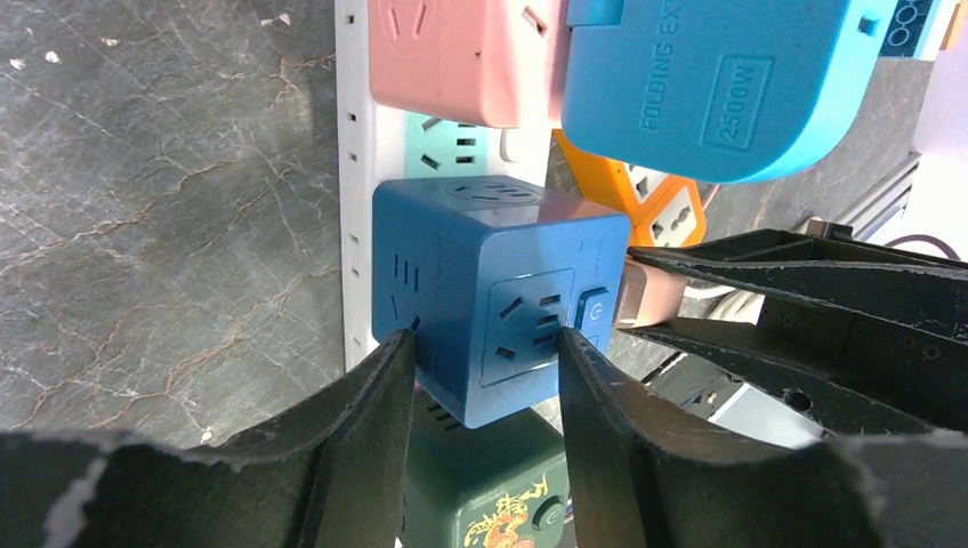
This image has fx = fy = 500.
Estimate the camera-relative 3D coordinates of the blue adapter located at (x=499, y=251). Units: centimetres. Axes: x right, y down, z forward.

(0.2, -0.6, 12.1)

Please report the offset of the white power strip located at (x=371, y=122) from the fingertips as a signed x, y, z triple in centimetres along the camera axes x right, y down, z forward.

(-3.5, -6.6, 0.4)

